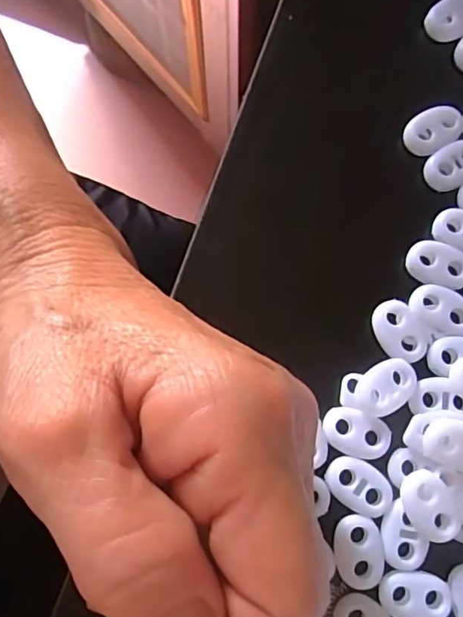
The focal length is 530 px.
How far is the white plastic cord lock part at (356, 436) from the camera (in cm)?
17.6
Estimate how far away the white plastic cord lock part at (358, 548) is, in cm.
16.8
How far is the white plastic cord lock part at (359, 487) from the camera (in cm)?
17.2
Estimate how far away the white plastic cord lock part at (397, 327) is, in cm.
18.1
